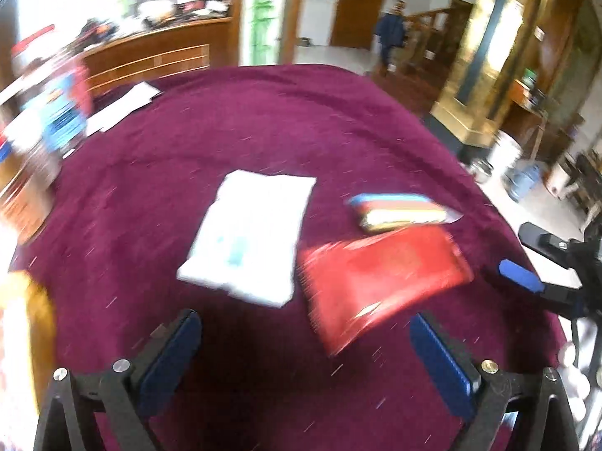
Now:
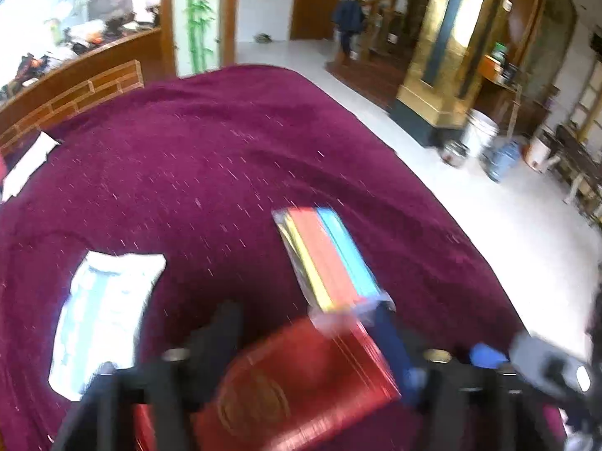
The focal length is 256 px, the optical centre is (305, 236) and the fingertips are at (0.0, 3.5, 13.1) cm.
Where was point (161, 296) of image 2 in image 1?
[312, 206]
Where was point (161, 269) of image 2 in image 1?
[313, 186]
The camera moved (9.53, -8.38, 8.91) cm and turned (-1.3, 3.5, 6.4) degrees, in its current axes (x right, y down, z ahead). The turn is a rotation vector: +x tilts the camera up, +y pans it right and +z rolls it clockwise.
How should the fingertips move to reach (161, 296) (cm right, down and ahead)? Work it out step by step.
Match in image 1: (312, 206)
Lens distortion: too large to triangulate
Depth: about 16.8 cm
Right of the camera: about -10.9 cm
Down from the camera: about 4.5 cm
Offset = (right, down, depth) - fingertips = (-10.9, 4.5, 16.8) - (0.0, 3.5, 13.1) = (-10.9, 1.0, 3.7) cm
Would closing now pinch that exact spot? no
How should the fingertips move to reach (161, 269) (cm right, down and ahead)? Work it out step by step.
Match in image 1: (313, 186)
Lens distortion: too large to triangulate
Depth: about 17.3 cm
Right of the camera: about -11.1 cm
Down from the camera: about 2.5 cm
Offset = (right, down, depth) - fingertips = (-11.1, 2.5, 17.3) - (0.0, 3.5, 13.1) = (-11.1, -1.0, 4.2) cm
Would closing now pinch that exact spot? no
